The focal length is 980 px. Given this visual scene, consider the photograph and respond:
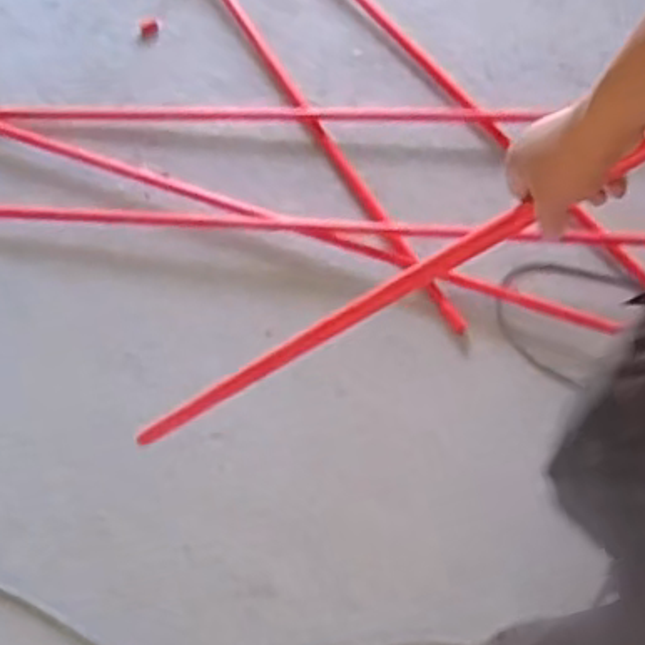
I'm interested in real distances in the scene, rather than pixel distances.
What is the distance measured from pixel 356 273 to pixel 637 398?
0.959m

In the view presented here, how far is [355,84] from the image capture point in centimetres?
185.1

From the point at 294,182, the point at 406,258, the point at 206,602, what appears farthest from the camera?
the point at 294,182

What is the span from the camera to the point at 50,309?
1.648 metres

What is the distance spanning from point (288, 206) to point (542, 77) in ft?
1.785

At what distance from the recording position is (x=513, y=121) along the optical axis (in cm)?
177.9

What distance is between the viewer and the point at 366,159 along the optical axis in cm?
178.9

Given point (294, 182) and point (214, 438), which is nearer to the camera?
point (214, 438)

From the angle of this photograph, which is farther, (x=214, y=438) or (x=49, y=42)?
(x=49, y=42)

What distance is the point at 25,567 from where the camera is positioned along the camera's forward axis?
1.497 m

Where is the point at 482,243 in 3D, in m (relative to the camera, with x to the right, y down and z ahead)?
(0.136, -0.068, 0.833)

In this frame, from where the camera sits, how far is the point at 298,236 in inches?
66.02

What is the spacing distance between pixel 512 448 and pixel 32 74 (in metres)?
1.184

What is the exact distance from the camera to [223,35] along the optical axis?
6.315 feet

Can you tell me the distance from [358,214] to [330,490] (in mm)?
536

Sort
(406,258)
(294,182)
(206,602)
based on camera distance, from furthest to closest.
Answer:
(294,182) → (406,258) → (206,602)

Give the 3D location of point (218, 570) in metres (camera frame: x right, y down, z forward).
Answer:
(-0.157, 0.375, 1.486)

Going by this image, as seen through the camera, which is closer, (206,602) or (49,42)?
(206,602)

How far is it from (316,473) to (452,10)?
0.972 metres

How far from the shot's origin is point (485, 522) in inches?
58.77

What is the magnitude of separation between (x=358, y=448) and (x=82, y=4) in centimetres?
108.0

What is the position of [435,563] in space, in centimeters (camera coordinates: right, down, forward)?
(17.0, 36.3, 146.5)

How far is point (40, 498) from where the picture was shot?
5.028 feet
